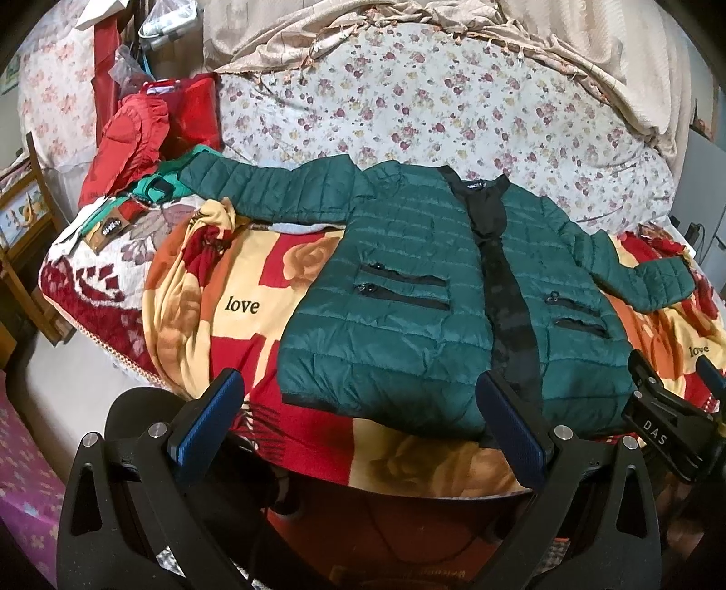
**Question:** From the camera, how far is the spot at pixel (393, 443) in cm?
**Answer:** 25.9 centimeters.

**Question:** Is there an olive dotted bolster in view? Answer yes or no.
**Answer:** No.

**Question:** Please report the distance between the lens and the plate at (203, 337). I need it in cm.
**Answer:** This image doesn't seem to have a plate in it.

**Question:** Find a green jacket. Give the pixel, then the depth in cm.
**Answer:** (409, 327), 27.5 centimeters

